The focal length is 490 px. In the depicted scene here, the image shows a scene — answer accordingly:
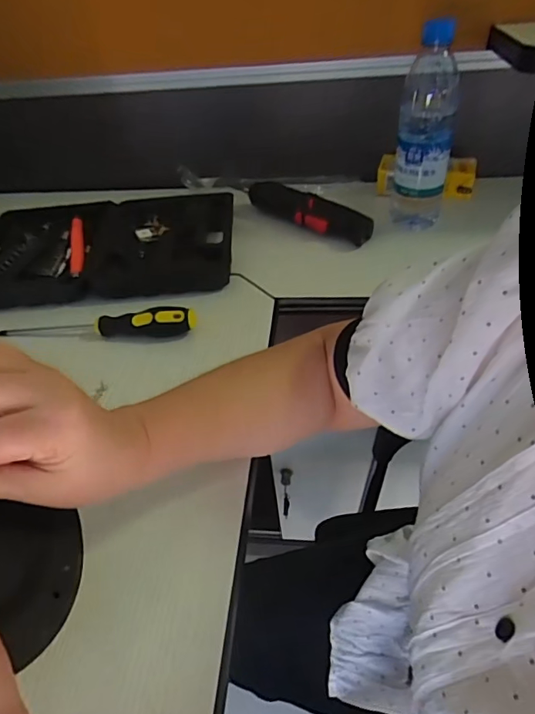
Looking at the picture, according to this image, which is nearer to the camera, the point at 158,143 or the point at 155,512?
the point at 155,512

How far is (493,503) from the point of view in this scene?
0.842ft

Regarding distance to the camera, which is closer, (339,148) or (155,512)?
(155,512)

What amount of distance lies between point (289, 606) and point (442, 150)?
54.3 cm

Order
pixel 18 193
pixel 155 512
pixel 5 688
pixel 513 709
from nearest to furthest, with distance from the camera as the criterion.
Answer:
1. pixel 5 688
2. pixel 513 709
3. pixel 155 512
4. pixel 18 193

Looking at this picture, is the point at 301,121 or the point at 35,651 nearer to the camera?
the point at 35,651

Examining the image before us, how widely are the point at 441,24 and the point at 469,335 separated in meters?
0.40

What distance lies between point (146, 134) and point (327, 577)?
2.216ft

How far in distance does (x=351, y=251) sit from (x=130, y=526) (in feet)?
1.35

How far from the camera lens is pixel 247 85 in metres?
0.68

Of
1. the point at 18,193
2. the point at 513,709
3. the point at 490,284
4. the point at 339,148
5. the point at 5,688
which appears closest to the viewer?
the point at 5,688

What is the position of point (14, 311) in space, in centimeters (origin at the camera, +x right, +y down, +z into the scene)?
(-29.9, -5.4, 57.4)

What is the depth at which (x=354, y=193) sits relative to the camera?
2.365 ft

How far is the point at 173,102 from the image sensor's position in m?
0.71

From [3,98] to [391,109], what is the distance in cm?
57.1

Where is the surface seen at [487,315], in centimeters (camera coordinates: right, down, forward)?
(12.2, -2.3, 27.0)

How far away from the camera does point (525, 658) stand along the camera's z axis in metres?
0.23

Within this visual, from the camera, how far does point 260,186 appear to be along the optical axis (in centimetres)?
68.9

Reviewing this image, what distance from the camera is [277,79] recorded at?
2.188 ft

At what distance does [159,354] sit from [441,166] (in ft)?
1.30

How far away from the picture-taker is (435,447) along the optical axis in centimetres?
33.1

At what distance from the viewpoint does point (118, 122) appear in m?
0.73

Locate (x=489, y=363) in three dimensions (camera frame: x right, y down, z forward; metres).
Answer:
(0.129, 0.004, 0.282)
